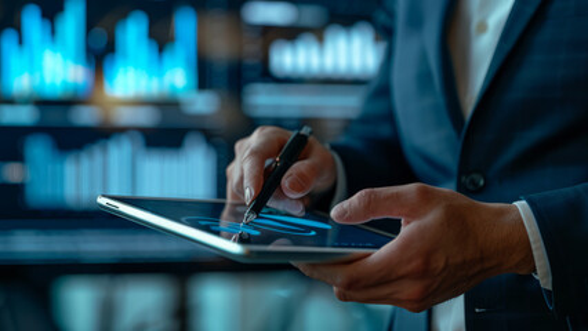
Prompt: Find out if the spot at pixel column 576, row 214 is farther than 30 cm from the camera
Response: yep

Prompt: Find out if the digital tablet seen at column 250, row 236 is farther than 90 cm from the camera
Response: nope

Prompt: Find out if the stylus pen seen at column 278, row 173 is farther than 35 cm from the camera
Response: yep

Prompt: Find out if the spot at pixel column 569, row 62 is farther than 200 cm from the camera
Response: nope

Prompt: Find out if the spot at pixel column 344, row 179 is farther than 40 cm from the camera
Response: yep

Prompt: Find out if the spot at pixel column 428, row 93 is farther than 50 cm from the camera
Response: yep

